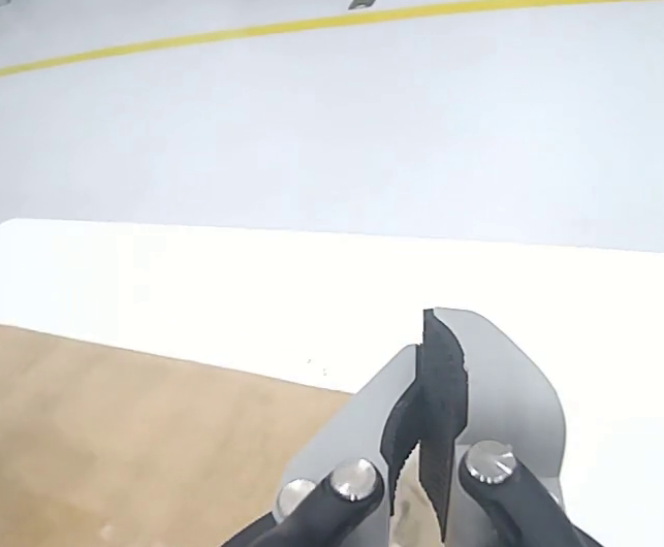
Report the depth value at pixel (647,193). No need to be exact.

The distance from the camera to pixel (647,193) is 1.2m.

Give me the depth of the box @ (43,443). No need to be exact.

The box @ (43,443) appears at a camera distance of 0.3m.

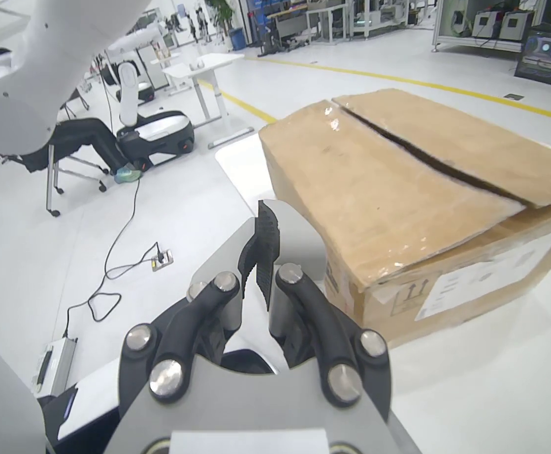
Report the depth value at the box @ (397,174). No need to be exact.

The distance from the camera to the box @ (397,174) is 0.2m.

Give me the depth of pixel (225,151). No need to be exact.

Pixel (225,151) appears at a camera distance of 0.7m.

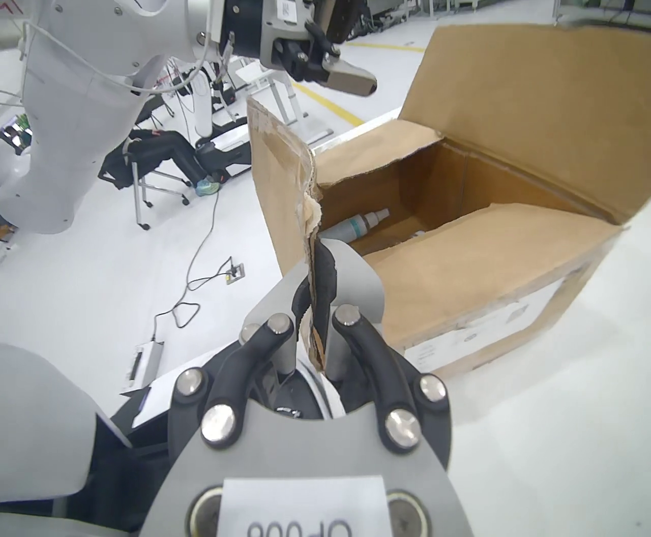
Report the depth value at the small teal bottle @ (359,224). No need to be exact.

The distance from the camera to the small teal bottle @ (359,224) is 0.4m.

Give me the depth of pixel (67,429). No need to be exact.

Pixel (67,429) appears at a camera distance of 0.3m.

